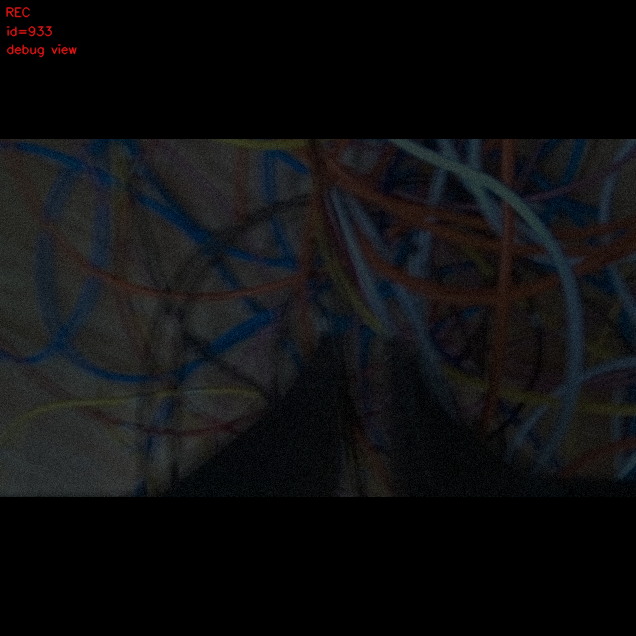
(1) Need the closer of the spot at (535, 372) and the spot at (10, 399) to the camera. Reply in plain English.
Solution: The spot at (535, 372) is in front.
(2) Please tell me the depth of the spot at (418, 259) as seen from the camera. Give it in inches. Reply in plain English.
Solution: Estimated at 6.3 in.
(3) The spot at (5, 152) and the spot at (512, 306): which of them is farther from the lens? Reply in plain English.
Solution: The farther one is the spot at (5, 152).
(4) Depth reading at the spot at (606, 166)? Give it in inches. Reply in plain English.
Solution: Estimated at 6.5 in.
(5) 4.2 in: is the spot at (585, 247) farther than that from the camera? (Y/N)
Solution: Y
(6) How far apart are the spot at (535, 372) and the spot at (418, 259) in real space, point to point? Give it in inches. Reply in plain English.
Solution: Approximately 1.6 in.
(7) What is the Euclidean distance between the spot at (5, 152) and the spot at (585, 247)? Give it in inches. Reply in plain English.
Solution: approx 6.2 in
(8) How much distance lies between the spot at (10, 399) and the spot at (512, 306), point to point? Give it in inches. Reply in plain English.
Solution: About 6.1 in, straight-line.
